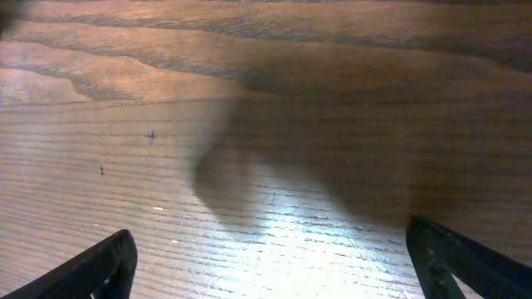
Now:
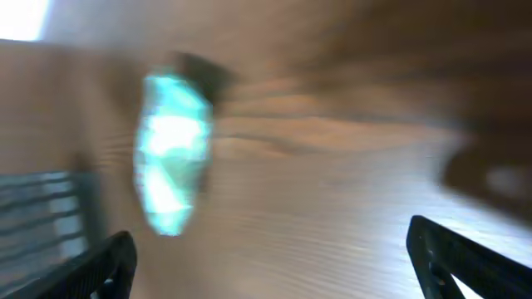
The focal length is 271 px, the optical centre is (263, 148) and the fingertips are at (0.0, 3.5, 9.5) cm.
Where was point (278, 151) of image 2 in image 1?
[80, 93]
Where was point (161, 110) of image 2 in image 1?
out of view
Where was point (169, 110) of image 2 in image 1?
out of view
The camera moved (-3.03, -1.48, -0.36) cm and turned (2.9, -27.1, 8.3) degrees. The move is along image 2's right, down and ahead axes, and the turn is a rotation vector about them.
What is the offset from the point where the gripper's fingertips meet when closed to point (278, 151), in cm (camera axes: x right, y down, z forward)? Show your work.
Match in image 1: (80, 93)
Lens distortion: small
Without the rotation = (80, 93) rotated by (-2.9, 27.1, -8.3) degrees = (227, 129)
Shift in x = 227 − 278 = -51 px
Pixels from centre = 227 − 263 = -36 px
Depth = (focal length × move right − pixels from centre × move ahead) ÷ shift = (271 × (-3.03) − (-36) × (-0.36)) ÷ (-51) = (-821.13 − 12.96) ÷ (-51) = -834.09 ÷ (-51) = 16.4 cm
Right of the camera = (x − centre x) × depth ÷ focal length = (278 − 263) × 16.4 ÷ 271 = 0.9 cm
Down from the camera = (y − centre y) × depth ÷ focal length = (151 − 148) × 16.4 ÷ 271 = 0.2 cm
Offset = (right, down, depth) − fingertips = (0.9, 0.2, 16.4) − (0.0, 3.5, 9.5) = (0.9, -3.3, 6.9) cm
Would closing now pinch that exact spot? no
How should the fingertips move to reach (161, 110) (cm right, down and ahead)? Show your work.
Match in image 1: out of view, so can't triangulate
Depth by eye ≈ 19.1 cm
Right of the camera = (x − centre x) × depth ÷ focal length = (161 − 263) × 19.1 ÷ 271 = -7.2 cm
Down from the camera = (y − centre y) × depth ÷ focal length = (110 − 148) × 19.1 ÷ 271 = -2.7 cm
Offset = (right, down, depth) − fingertips = (-7.2, -2.7, 19.1) − (0.0, 3.5, 9.5) = (-7.2, -6.2, 9.6) cm
Would closing now pinch that exact spot? no
